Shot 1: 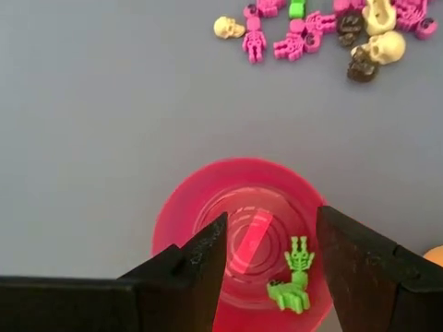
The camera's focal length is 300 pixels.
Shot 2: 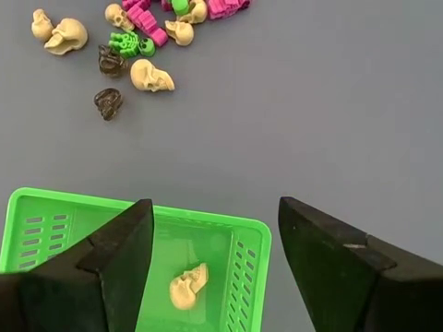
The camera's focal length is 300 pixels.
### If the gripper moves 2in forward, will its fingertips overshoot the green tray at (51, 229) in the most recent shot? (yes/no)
no

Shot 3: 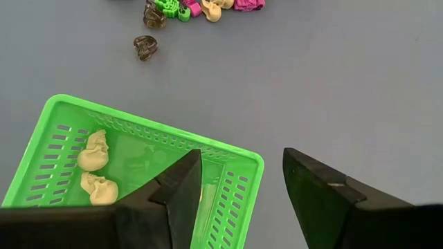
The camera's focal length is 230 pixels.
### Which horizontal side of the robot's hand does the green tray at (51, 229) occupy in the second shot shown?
left

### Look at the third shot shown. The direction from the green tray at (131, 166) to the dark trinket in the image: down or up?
up

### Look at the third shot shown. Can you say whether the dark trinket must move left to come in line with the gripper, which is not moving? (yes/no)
no

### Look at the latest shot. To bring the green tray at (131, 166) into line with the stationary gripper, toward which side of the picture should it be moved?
right

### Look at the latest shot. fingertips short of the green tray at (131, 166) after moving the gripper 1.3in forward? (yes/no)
yes

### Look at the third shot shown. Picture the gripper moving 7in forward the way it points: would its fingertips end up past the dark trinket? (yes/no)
yes

